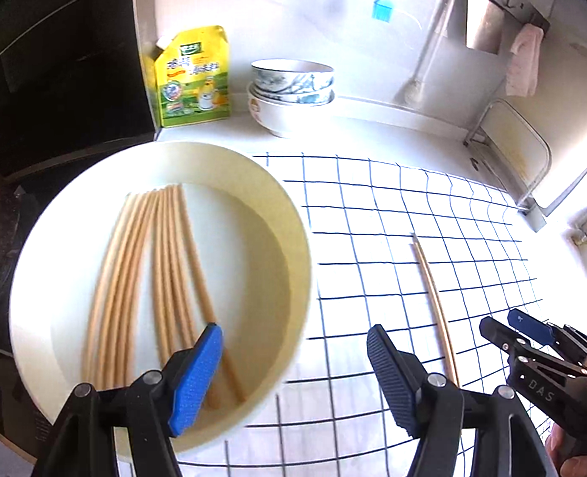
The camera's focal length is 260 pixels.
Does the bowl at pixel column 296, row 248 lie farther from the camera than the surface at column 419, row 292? No.
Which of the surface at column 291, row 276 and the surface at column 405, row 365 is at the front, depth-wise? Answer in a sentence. Of the surface at column 291, row 276 and the surface at column 405, row 365, the one in front from the camera's view is the surface at column 405, row 365.
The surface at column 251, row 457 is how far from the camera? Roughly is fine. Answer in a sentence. The estimated depth of the surface at column 251, row 457 from the camera is 15 centimeters.
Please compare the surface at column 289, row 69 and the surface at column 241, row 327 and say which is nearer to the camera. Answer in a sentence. Checking the surface at column 289, row 69 against the surface at column 241, row 327, the one with less depth is the surface at column 241, row 327.
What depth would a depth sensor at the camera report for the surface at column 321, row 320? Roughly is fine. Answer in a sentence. From the viewpoint of this photo, the surface at column 321, row 320 is 23 centimeters away.
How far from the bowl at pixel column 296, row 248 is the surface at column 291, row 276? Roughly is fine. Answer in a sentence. Between the surface at column 291, row 276 and the bowl at pixel column 296, row 248, the distance is 3 centimeters.
